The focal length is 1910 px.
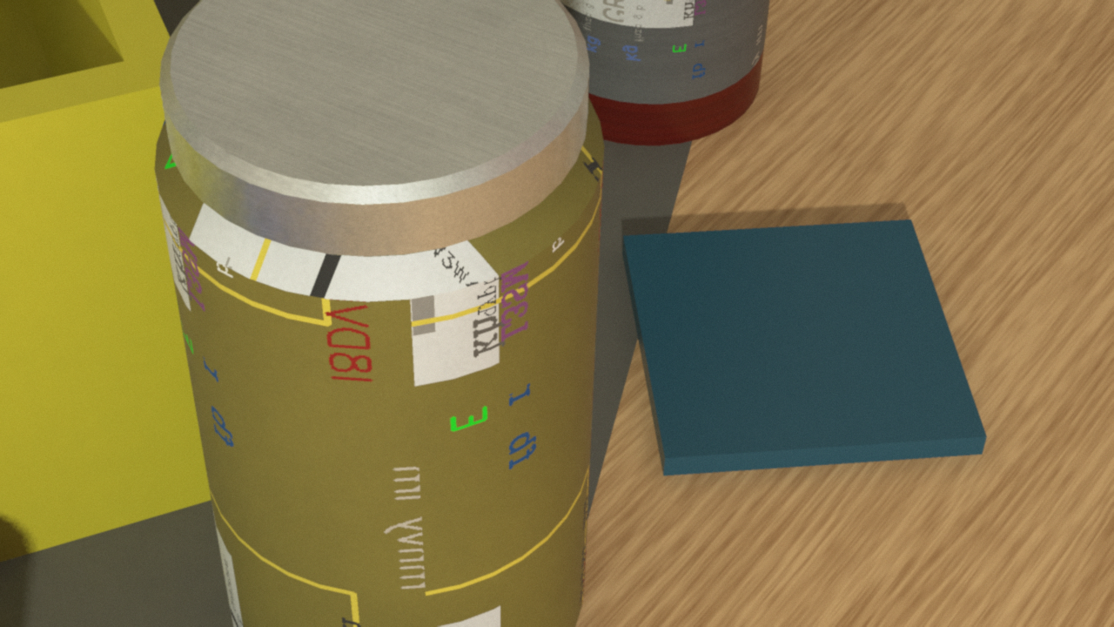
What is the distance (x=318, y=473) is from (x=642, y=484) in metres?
0.128

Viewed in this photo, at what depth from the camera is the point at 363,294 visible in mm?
307

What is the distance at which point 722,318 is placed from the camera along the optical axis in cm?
48.0

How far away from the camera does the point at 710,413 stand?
1.501 feet

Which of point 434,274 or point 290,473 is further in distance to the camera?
point 290,473

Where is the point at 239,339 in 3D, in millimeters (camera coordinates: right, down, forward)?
(-54, 4, 324)

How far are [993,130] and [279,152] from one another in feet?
0.976

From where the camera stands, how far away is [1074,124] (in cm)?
54.8

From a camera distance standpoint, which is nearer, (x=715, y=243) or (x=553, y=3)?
(x=553, y=3)

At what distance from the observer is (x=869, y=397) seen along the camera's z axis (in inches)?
18.19

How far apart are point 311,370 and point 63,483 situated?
0.410ft

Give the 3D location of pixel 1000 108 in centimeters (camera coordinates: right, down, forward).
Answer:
(12.8, -5.9, 55.3)

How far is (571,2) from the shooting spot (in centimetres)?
51.3

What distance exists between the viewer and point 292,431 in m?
0.333

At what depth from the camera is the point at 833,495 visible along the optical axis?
44.9cm

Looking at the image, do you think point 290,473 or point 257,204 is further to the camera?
point 290,473

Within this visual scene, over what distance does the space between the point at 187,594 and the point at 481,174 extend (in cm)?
16.6
